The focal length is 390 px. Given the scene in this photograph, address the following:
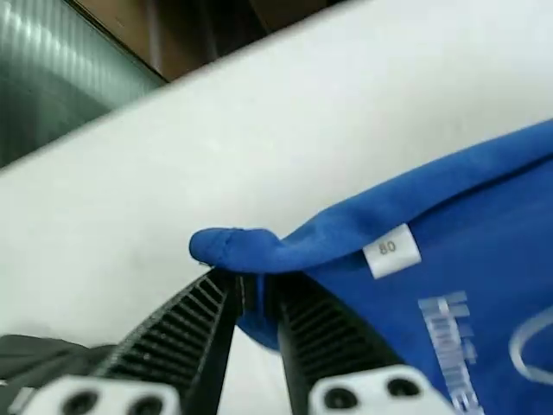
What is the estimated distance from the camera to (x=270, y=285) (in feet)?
0.403

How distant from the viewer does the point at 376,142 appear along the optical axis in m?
0.276

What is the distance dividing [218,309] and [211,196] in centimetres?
21.4

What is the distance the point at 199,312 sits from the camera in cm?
10.1

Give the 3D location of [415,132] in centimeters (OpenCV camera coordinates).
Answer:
(9.6, -5.2, 26.8)

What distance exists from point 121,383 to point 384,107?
25.4 centimetres

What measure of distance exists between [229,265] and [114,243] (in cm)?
24.5

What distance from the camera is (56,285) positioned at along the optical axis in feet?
1.119

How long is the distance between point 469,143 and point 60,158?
1.161 ft

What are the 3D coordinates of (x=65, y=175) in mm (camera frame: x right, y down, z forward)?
(-198, -31, 368)

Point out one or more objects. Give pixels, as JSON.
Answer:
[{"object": "small white tag", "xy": [390, 249]}]

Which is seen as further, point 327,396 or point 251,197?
point 251,197

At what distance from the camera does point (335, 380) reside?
7.5cm

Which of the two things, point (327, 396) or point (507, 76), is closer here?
point (327, 396)

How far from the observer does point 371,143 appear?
0.277 metres

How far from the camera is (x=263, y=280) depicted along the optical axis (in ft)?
0.407

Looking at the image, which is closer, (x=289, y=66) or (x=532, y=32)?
(x=532, y=32)

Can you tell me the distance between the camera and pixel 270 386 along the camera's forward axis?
0.261 meters
